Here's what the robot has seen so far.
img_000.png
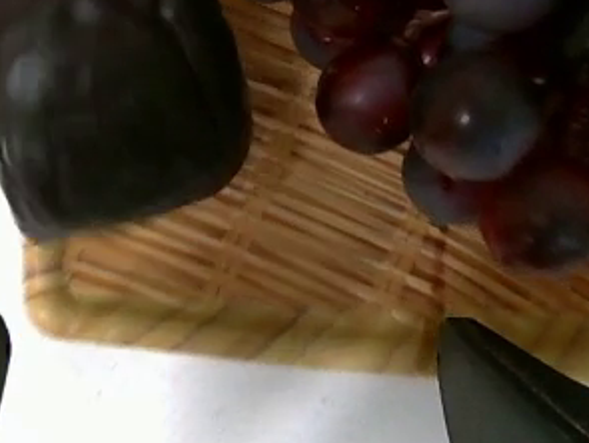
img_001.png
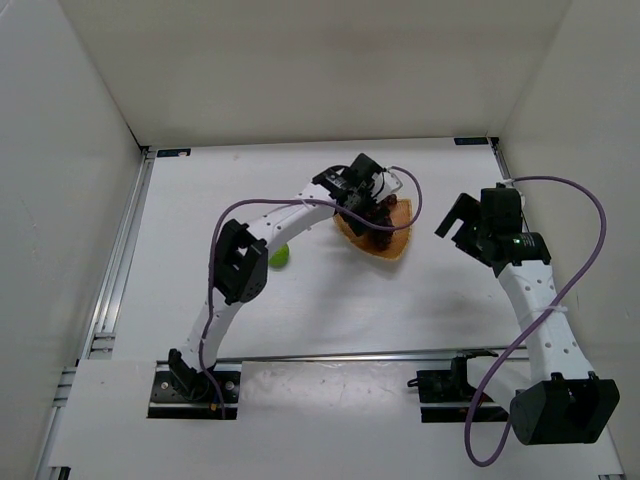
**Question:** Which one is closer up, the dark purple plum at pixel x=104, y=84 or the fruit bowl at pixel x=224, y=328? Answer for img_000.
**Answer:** the dark purple plum

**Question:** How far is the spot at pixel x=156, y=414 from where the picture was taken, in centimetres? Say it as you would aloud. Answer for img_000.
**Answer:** twenty-four centimetres

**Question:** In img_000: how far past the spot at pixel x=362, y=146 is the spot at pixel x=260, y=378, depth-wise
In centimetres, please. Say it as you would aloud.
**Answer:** eight centimetres

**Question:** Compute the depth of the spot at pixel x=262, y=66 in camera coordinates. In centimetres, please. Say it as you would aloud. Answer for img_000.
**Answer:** eighteen centimetres

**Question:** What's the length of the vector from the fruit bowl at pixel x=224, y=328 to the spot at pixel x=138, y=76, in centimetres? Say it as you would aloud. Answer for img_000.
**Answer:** seven centimetres

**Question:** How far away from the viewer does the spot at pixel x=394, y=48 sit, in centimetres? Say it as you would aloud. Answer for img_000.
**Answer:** fourteen centimetres

